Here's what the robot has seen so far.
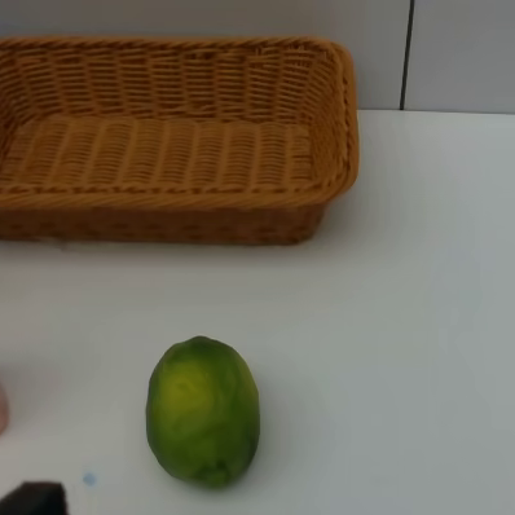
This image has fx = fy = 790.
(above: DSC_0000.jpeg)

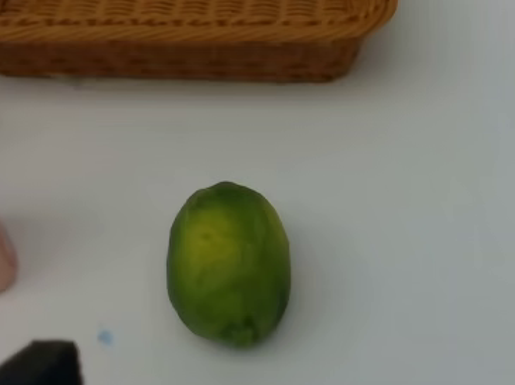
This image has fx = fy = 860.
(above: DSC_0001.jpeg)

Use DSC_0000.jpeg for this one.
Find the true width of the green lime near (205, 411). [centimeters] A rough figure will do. 6
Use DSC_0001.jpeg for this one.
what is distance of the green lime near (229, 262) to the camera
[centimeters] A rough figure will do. 38
